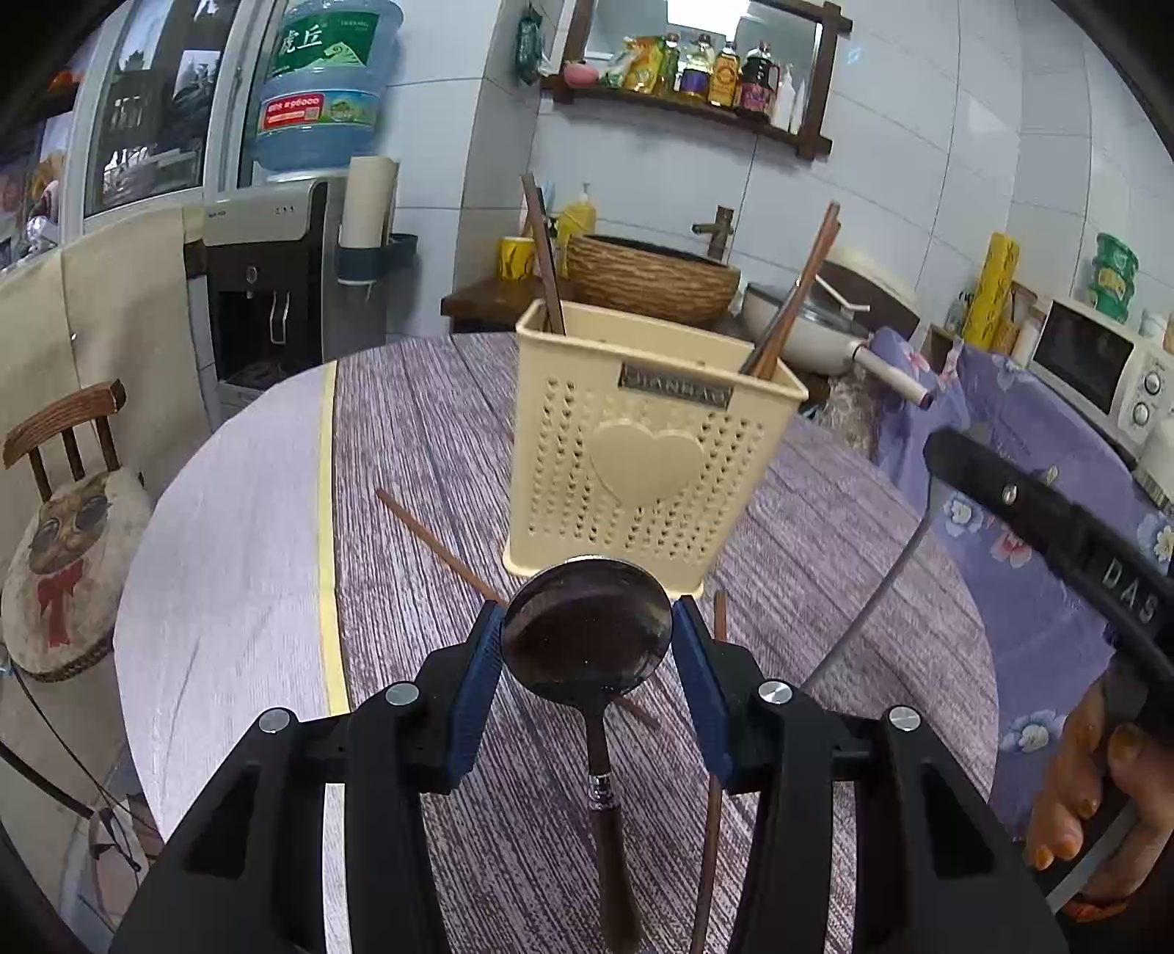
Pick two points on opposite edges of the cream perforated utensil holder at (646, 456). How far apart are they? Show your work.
True span ~ 12.9 cm
Edge pixels: (514, 434), (765, 470)
Span in pixels = sqrt((765 - 514)**2 + (470 - 434)**2) = 254 px
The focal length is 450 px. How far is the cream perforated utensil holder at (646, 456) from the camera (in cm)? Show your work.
Depth = focal length * true span / span in pixels = 450 * 12.9 / 254 = 22.9 cm
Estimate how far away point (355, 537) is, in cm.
27.2
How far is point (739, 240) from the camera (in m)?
1.031
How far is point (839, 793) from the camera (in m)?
0.178
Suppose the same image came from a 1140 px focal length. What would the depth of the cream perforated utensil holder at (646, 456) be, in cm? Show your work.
Depth = focal length * true span / span in pixels = 1140 * 12.9 / 254 = 57.9 cm
